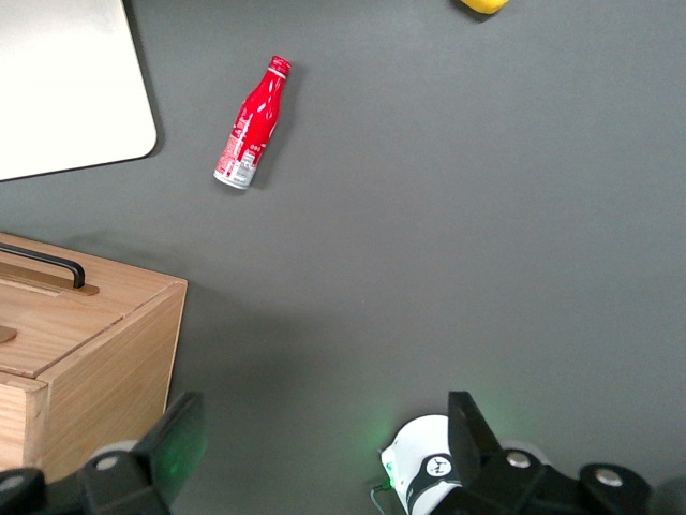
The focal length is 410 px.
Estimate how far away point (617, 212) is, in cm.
64.2
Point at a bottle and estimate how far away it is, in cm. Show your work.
Pixel: (258, 115)
Edges: (229, 183), (282, 59)
Size in the image = √((282 - 229)² + (183 - 59)²) = 135 px
True size ≈ 18.7 cm
Distance from the camera = focal length · true size / size in the image = 410 · 18.7 / 135 = 56.8 cm
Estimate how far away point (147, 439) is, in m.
0.110
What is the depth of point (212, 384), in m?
0.713
